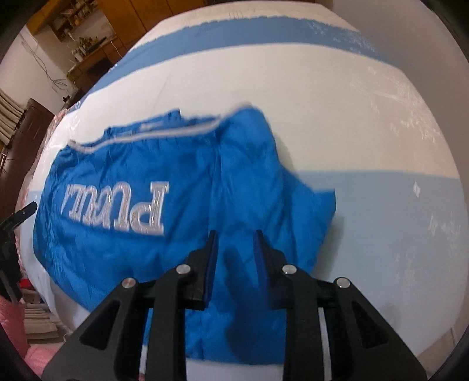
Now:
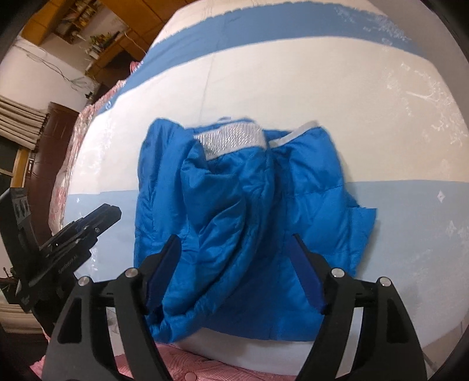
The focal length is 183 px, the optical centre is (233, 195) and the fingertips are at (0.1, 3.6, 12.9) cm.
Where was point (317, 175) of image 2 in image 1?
[248, 151]
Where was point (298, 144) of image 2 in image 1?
[230, 123]
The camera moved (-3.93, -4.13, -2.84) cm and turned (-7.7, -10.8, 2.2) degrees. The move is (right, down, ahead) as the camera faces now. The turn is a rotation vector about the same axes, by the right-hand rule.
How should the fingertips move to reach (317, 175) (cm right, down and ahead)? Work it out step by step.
Match in image 1: (248, 151)
Lens distortion: small
With the camera's turn undone = (248, 151) rotated by (7.7, 10.8, -2.2) degrees = (283, 121)
Disparity in y = 121 - 175 = -54 px
Pixels from centre = 121 - 195 = -74 px
Depth = (focal length * move down - pixels from centre * move ahead) / disparity = (183 * (-4.13) - (-74) * (-2.84)) / (-54) = (-755.79 - 210.16) / (-54) = -965.95 / (-54) = 17.9 cm
Right of the camera ≈ 8.9 cm
Down from the camera ≈ -2.1 cm
Offset = (right, down, depth) - fingertips = (8.9, -2.1, 17.9) - (0.1, 3.6, 12.9) = (8.8, -5.7, 5.0) cm
Would the fingertips close on that exact spot? no
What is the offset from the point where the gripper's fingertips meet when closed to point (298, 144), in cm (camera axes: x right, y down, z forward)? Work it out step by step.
Match in image 1: (230, 123)
Lens distortion: small
With the camera's turn undone = (230, 123) rotated by (7.7, 10.8, -2.2) degrees = (262, 91)
Disparity in y = 91 - 144 = -53 px
Pixels from centre = 91 - 195 = -104 px
Depth = (focal length * move down - pixels from centre * move ahead) / disparity = (183 * (-4.13) - (-104) * (-2.84)) / (-53) = (-755.79 - 295.36) / (-53) = -1051.15 / (-53) = 19.8 cm
Right of the camera ≈ 7.6 cm
Down from the camera ≈ -5.9 cm
Offset = (right, down, depth) - fingertips = (7.6, -5.9, 19.8) - (0.1, 3.6, 12.9) = (7.5, -9.5, 6.9) cm
Would the fingertips close on that exact spot? no
